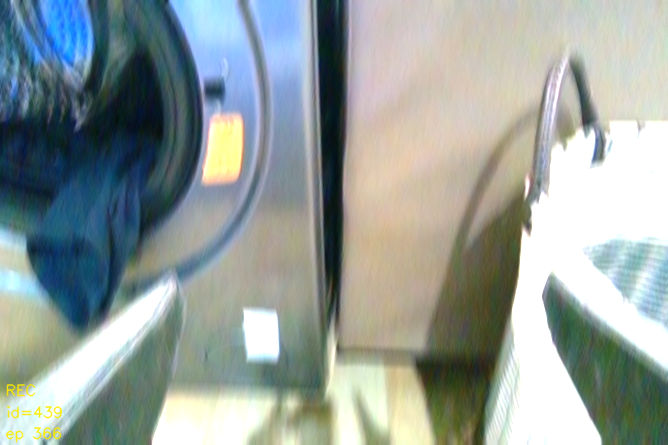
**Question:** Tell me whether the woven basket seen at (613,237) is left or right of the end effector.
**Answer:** right

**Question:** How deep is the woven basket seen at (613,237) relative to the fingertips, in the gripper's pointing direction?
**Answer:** about 22.3 centimetres

